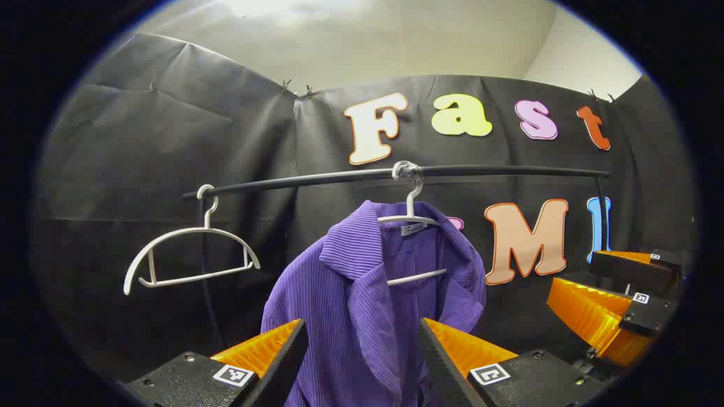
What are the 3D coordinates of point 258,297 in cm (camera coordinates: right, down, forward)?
(-33.5, 33.9, 60.2)

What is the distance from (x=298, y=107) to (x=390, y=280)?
1121 millimetres

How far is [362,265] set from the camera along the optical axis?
20.4cm

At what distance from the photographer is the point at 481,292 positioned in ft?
1.00

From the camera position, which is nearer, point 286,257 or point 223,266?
point 223,266

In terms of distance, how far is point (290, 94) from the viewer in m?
1.02

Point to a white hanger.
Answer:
[412,209]

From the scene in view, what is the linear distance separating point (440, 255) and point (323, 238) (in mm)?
185

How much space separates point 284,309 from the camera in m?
0.17

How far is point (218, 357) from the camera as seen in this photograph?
6.4 cm

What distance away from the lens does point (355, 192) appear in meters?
0.81

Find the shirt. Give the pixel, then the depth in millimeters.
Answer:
(363, 313), 178 millimeters

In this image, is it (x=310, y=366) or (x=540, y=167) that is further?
(x=540, y=167)

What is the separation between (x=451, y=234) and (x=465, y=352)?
225 millimetres

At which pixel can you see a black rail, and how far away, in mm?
(474, 171), 308 mm

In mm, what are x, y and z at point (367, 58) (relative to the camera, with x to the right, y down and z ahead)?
(32, -979, 1063)

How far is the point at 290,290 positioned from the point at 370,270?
0.08m

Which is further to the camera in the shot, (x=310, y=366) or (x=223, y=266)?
(x=223, y=266)

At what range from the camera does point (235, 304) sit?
1.660 ft

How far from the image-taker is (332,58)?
1.14 meters
